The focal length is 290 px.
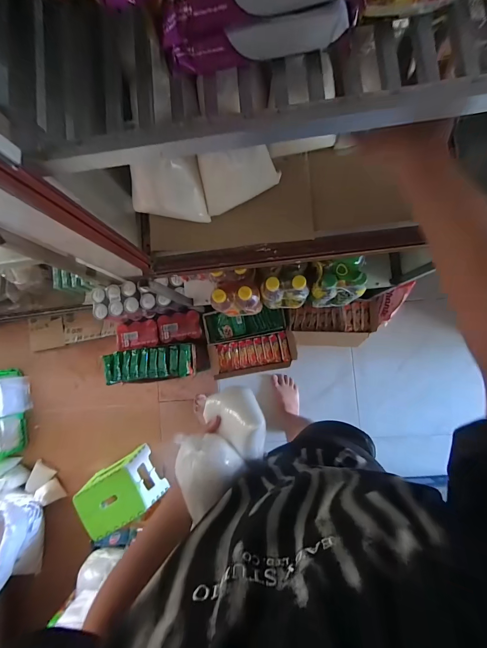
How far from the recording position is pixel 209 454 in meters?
0.460

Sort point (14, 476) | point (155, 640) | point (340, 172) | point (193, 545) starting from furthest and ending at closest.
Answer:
point (14, 476)
point (340, 172)
point (193, 545)
point (155, 640)

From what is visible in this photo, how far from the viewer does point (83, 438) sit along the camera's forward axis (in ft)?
5.066

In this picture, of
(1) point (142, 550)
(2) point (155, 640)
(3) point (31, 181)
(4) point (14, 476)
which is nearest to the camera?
(2) point (155, 640)

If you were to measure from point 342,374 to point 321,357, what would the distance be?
12.2 centimetres

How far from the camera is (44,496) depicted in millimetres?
1370

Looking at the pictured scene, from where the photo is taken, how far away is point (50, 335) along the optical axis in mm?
1526

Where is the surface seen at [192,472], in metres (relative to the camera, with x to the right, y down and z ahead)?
(-0.080, 0.232, 0.449)

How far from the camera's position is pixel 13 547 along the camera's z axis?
1.229 metres

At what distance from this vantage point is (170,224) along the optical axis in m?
0.549

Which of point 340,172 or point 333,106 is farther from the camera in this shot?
point 340,172

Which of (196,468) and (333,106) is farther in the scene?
(196,468)

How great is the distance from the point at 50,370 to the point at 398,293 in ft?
5.694

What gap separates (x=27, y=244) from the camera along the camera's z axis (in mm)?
662

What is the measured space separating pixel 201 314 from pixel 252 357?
25.4 cm

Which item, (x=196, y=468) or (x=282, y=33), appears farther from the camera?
(x=196, y=468)

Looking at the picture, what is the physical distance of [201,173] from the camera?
0.473 metres

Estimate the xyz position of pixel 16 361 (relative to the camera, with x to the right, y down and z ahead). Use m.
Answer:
(-1.231, 0.206, 1.555)

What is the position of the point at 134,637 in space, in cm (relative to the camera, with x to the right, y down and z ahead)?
(-8.6, 25.0, 22.8)

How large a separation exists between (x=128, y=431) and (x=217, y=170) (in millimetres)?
1484

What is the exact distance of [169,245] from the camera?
55.0cm

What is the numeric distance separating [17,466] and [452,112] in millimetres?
2030

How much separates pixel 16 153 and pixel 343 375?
1.365m
